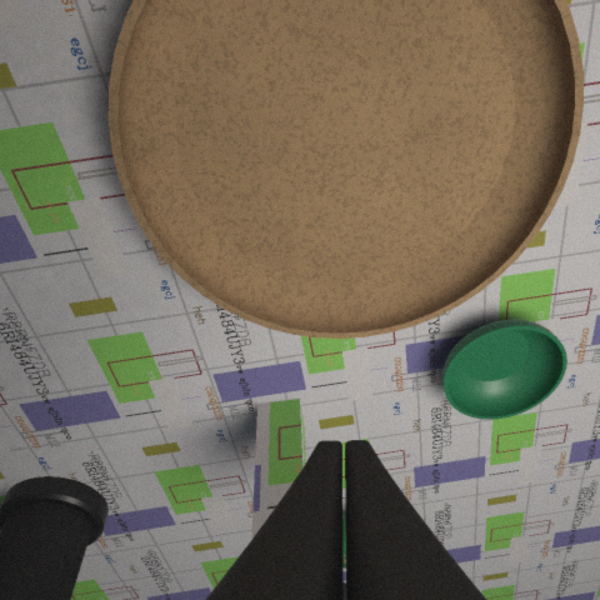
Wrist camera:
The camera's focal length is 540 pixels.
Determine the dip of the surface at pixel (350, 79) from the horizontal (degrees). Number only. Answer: 0
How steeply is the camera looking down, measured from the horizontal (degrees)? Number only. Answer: 55
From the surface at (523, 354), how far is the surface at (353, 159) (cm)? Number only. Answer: 22.0
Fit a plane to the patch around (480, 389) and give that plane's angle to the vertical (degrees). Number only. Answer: 59
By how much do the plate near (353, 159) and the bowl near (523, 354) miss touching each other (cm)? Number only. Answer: 3.7
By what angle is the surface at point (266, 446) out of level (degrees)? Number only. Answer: 90
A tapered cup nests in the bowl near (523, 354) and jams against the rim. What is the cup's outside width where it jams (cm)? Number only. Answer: 9.1
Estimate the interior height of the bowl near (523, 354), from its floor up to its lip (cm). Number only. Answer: 2.3
